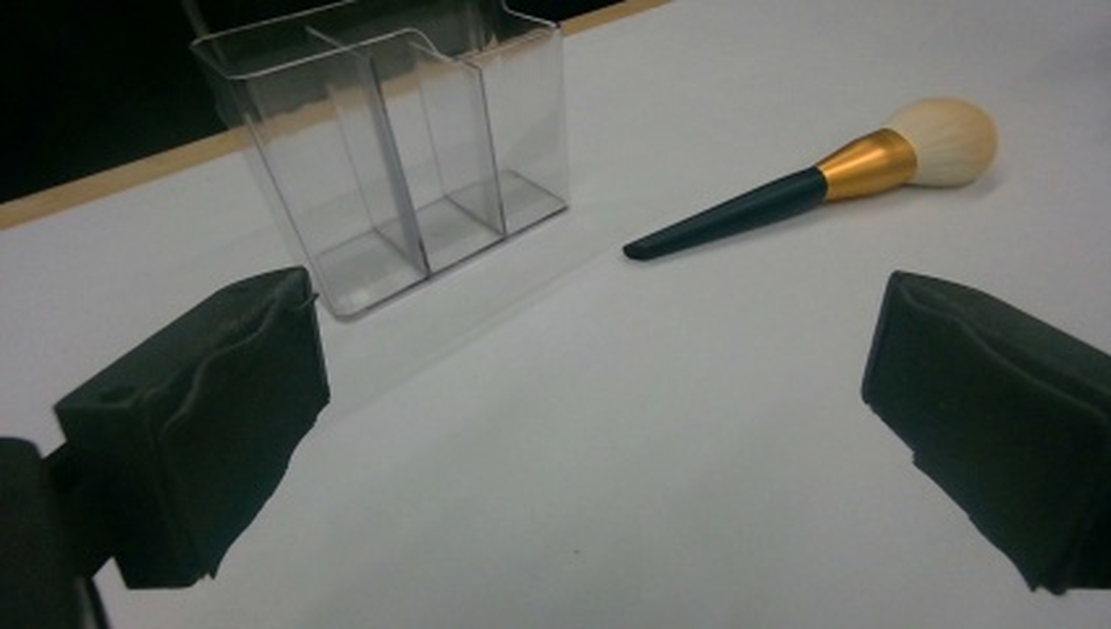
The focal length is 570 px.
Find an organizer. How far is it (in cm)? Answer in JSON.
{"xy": [391, 98], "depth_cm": 20.0}
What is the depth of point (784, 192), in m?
0.258
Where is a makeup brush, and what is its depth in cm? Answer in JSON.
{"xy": [931, 150], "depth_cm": 26.3}
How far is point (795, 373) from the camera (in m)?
0.195
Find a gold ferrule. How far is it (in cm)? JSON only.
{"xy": [868, 166], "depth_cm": 26.4}
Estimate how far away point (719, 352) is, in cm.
20.6
